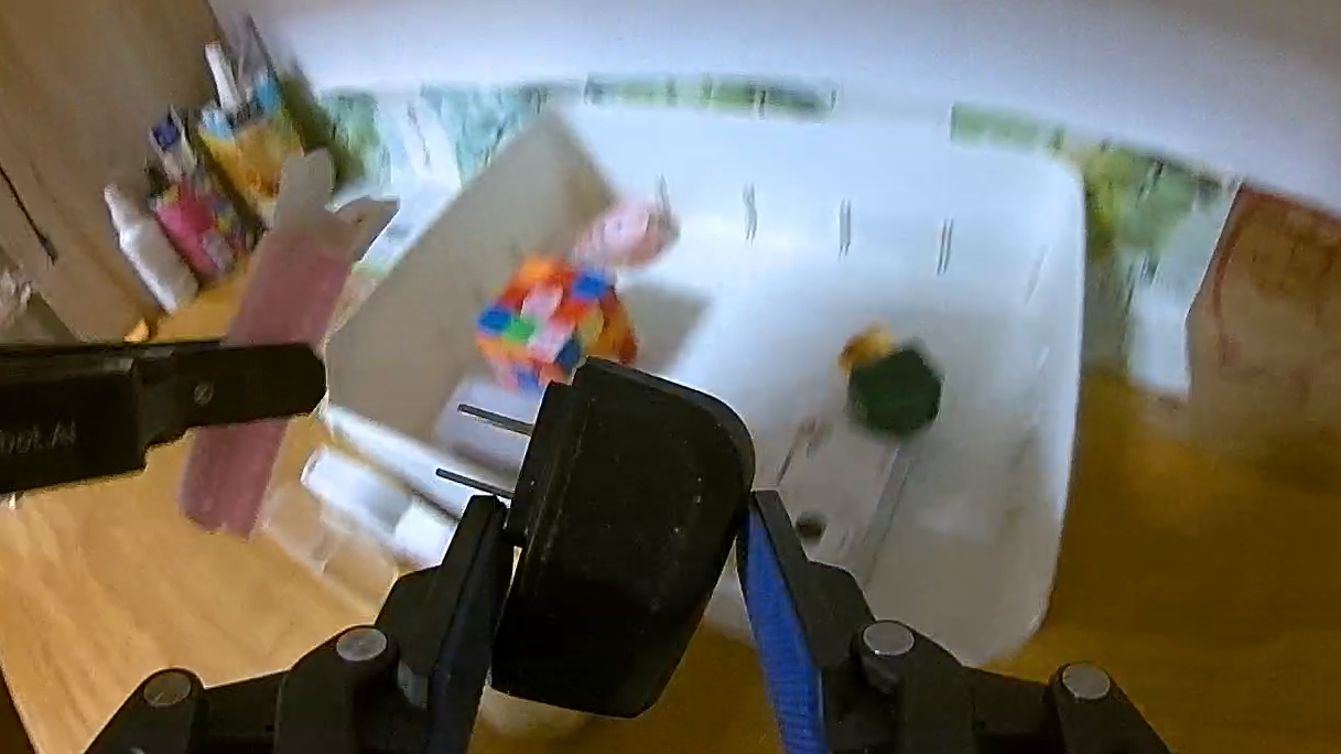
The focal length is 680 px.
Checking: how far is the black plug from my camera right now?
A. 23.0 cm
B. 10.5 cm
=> B
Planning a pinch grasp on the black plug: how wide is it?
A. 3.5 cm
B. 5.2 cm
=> A
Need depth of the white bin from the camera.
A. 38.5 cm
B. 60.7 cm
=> A
